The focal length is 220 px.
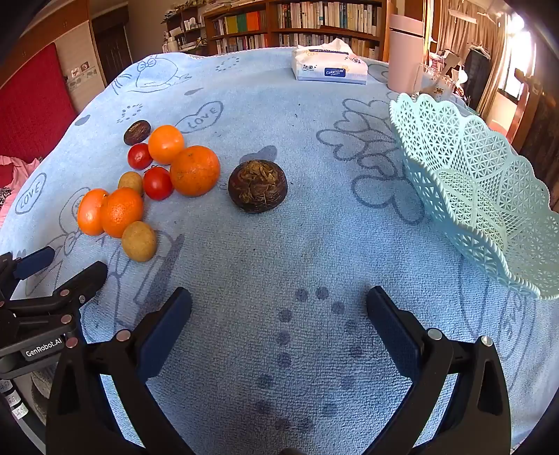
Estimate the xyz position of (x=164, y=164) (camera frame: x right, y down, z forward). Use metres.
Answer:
(-0.109, -0.062, 0.180)

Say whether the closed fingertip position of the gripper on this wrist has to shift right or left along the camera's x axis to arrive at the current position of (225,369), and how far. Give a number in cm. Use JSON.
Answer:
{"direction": "left", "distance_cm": 2.6}

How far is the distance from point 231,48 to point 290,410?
2.196m

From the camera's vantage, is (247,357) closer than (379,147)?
Yes

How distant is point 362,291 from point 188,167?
13.6 cm

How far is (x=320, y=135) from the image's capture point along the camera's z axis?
0.637 feet

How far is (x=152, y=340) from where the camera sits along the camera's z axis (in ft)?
0.210

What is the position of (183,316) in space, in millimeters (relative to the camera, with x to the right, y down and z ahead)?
(-47, 44, 95)

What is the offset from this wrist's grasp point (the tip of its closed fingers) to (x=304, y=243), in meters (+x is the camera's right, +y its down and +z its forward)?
(0.015, -0.028, 0.000)

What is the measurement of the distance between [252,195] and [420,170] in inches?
3.87

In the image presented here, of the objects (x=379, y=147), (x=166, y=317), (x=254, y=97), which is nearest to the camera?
(x=166, y=317)

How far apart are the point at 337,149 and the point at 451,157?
132 mm

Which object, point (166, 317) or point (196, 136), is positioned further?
point (196, 136)

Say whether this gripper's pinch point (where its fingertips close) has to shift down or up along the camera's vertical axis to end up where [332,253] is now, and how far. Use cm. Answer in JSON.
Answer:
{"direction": "up", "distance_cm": 2.3}

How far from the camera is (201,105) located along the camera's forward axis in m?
0.255

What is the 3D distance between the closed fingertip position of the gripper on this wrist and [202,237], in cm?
5.9

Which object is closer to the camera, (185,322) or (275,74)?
(185,322)

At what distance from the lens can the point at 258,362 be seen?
87mm

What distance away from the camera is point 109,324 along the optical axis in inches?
3.75

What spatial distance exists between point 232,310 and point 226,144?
15.6cm

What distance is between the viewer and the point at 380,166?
16.5 cm

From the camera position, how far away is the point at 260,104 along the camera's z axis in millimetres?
241

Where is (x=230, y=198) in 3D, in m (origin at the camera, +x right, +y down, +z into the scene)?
(-0.034, -0.023, 0.153)

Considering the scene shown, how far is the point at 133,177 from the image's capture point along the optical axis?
14.9cm

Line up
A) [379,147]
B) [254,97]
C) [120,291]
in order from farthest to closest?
[254,97] > [379,147] > [120,291]

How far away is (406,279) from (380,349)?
0.045 meters

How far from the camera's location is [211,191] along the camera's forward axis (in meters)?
0.157
